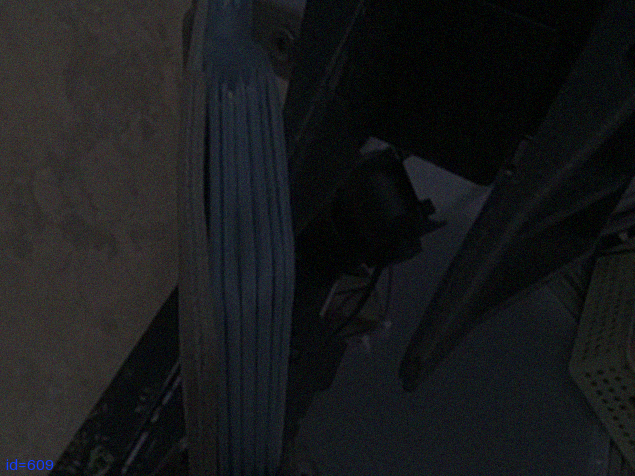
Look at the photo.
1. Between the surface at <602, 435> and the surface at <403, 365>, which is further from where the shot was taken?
The surface at <602, 435>
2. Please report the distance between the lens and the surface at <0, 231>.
About 51.9 centimeters
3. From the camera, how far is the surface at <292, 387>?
About 63.7 centimeters
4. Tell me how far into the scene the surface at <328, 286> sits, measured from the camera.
About 70.9 centimeters
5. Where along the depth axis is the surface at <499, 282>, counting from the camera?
About 18.6 centimeters
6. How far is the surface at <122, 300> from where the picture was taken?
About 56.6 centimeters
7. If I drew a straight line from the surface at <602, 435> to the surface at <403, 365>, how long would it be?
About 91.4 centimeters
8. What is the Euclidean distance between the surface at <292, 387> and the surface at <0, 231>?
About 26.2 centimeters
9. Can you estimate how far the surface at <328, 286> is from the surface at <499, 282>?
About 52.5 centimeters
